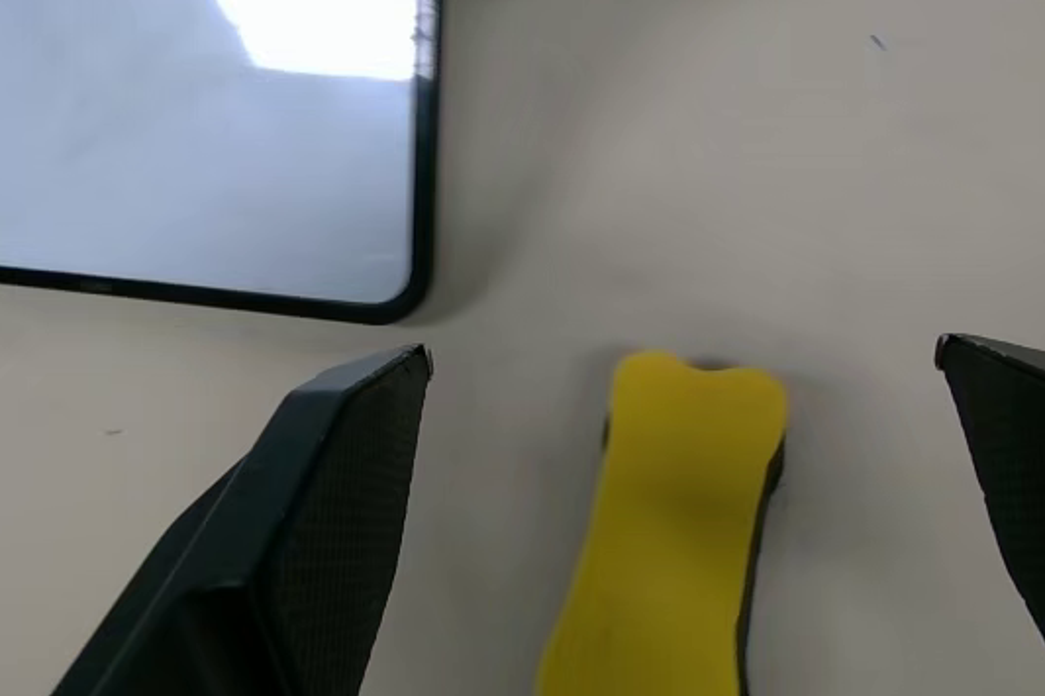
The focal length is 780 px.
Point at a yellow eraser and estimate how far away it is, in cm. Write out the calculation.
Position in the image: (642, 665)
Endpoints: (584, 543), (754, 574)
Apparent size = √((754 - 584)² + (574 - 543)²) = 173 px
Actual size ≈ 3.1 cm
Depth = focal length × actual size / apparent size = 780 × 3.1 / 173 = 14.0 cm
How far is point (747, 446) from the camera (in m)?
0.138
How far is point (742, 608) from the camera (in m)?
0.137
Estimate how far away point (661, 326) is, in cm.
15.8
